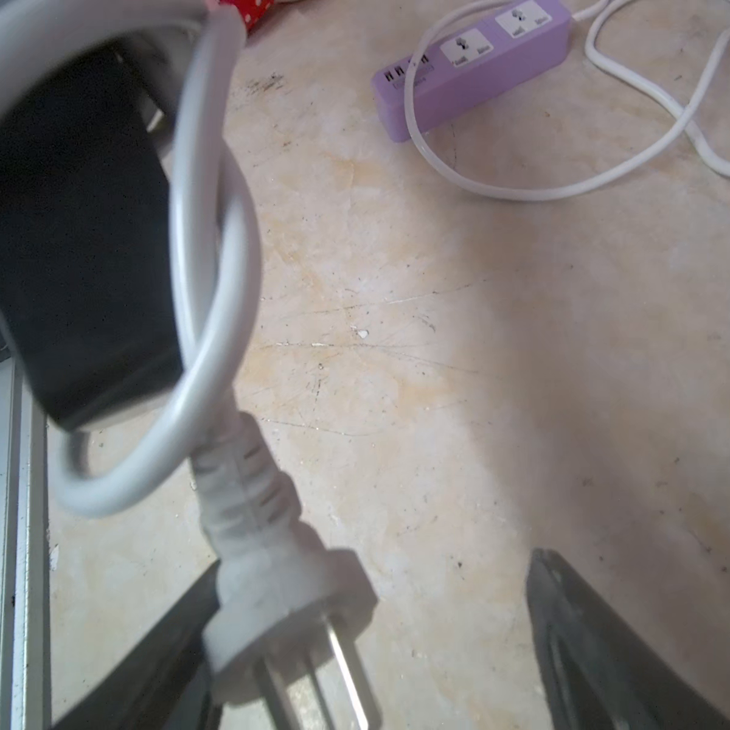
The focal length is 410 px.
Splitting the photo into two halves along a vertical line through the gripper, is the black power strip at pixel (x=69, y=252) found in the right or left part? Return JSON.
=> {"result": "left"}
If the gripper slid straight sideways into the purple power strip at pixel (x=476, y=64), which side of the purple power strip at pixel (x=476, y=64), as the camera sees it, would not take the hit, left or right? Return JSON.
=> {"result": "right"}
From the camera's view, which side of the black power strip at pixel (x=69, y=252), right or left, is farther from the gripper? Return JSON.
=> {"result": "left"}
